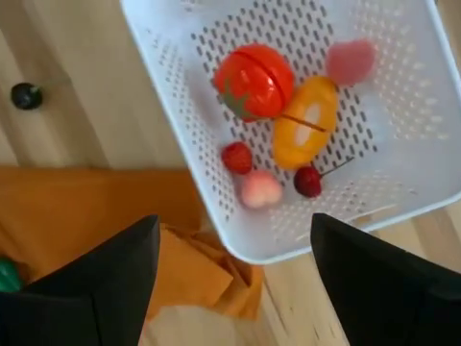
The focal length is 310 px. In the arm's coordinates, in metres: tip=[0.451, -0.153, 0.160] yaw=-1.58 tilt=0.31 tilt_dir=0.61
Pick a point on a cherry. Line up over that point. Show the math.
Cherry: at (307, 181)
Spot straight below the gripper: (256, 179)
Gap right in the image: about 0.038 m
Gap up in the image: about -0.001 m
Image right, in the arm's axes = (cos(yaw), sin(yaw)) = (cos(-1.58), sin(-1.58)) = (-0.009, -1.000)
Image up, in the arm's axes = (-sin(yaw), cos(yaw)) = (1.000, -0.009)
Move = gap right * image right + gap up * image up = 0.038 * (-0.009, -1.000) + (-0.001) * (1.000, -0.009) = (-0.001, -0.038) m
New position = tip + move = (0.451, -0.153) + (-0.001, -0.038) = (0.450, -0.191) m
Distance to move = sqrt((-0.001)^2 + (-0.038)^2) = 0.038 m
Already lined up (within 0.02 m)? 0.038 >= 0.02, so no
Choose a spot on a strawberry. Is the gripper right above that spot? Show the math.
Strawberry: at (236, 157)
Spot straight below the gripper: (256, 179)
Gap right in the image: about -0.016 m
Gap up in the image: about 0.017 m
Image right, in the arm's axes = (cos(yaw), sin(yaw)) = (cos(-1.58), sin(-1.58)) = (-0.009, -1.000)
Image up, in the arm's axes = (-sin(yaw), cos(yaw)) = (1.000, -0.009)
Move = gap right * image right + gap up * image up = -0.016 * (-0.009, -1.000) + 0.017 * (1.000, -0.009) = (0.017, 0.016) m
New position = tip + move = (0.451, -0.153) + (0.017, 0.016) = (0.468, -0.137) m
Distance to move = sqrt(0.017^2 + 0.016^2) = 0.023 m
Lined up (within 0.02 m)? 0.023 >= 0.02, so no
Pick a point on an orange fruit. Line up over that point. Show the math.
Orange fruit: at (304, 121)
Spot straight below the gripper: (256, 179)
Gap right in the image: about 0.033 m
Gap up in the image: about 0.043 m
Image right, in the arm's axes = (cos(yaw), sin(yaw)) = (cos(-1.58), sin(-1.58)) = (-0.009, -1.000)
Image up, in the arm's axes = (-sin(yaw), cos(yaw)) = (1.000, -0.009)
Move = gap right * image right + gap up * image up = 0.033 * (-0.009, -1.000) + 0.043 * (1.000, -0.009) = (0.043, -0.033) m
New position = tip + move = (0.451, -0.153) + (0.043, -0.033) = (0.494, -0.186) m
Distance to move = sqrt(0.043^2 + (-0.033)^2) = 0.054 m
Already lined up (within 0.02 m)? 0.054 >= 0.02, so no
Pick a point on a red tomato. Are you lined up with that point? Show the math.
Red tomato: at (254, 82)
Spot straight below the gripper: (256, 179)
Gap right in the image: about -0.003 m
Gap up in the image: about 0.068 m
Image right, in the arm's axes = (cos(yaw), sin(yaw)) = (cos(-1.58), sin(-1.58)) = (-0.009, -1.000)
Image up, in the arm's axes = (-sin(yaw), cos(yaw)) = (1.000, -0.009)
Move = gap right * image right + gap up * image up = -0.003 * (-0.009, -1.000) + 0.068 * (1.000, -0.009) = (0.068, 0.002) m
New position = tip + move = (0.451, -0.153) + (0.068, 0.002) = (0.519, -0.151) m
Distance to move = sqrt(0.068^2 + 0.002^2) = 0.068 m
Lined up (within 0.02 m)? 0.068 >= 0.02, so no
